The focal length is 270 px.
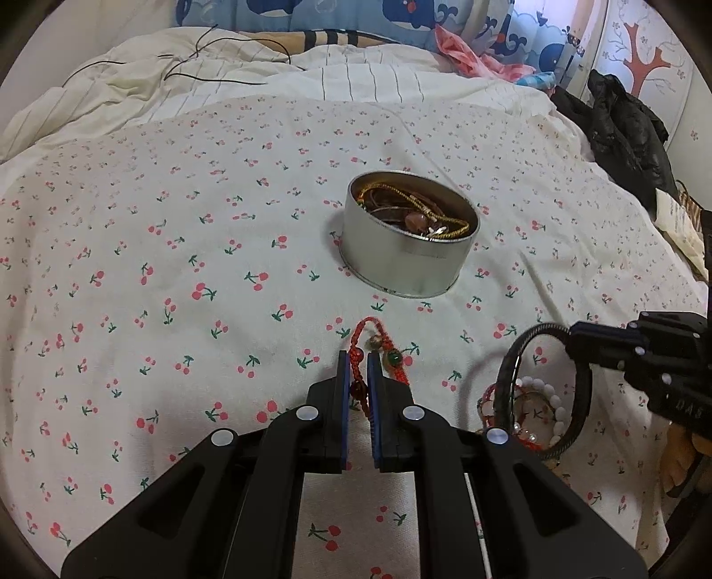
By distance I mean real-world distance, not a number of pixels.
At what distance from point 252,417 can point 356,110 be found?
43.3cm

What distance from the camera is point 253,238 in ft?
0.626

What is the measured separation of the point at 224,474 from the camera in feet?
0.170

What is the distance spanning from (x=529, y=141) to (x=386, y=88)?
1.052 feet

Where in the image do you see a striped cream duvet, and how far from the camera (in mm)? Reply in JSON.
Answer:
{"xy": [311, 75], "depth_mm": 428}

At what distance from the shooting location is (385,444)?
6.9 centimetres

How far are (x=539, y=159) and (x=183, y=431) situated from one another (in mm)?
591

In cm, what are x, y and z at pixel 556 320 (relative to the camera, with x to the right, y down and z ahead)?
(16.3, 2.4, 17.6)

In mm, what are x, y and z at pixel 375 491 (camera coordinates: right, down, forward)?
(10, 98, 107)

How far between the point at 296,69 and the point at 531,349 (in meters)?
0.744

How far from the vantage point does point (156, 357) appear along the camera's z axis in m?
0.130

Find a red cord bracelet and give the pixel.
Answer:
[378,345]

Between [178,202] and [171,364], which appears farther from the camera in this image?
[178,202]

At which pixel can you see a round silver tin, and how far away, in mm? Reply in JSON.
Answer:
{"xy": [410, 240], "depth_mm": 151}

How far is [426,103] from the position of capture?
0.449 m

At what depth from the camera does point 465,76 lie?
2.018 ft

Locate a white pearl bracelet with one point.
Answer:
(548,393)

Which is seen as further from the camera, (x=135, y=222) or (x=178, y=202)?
(x=178, y=202)

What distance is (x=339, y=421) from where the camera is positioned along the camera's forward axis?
0.254ft

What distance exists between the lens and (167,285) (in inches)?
6.18

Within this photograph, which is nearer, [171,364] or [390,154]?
[171,364]
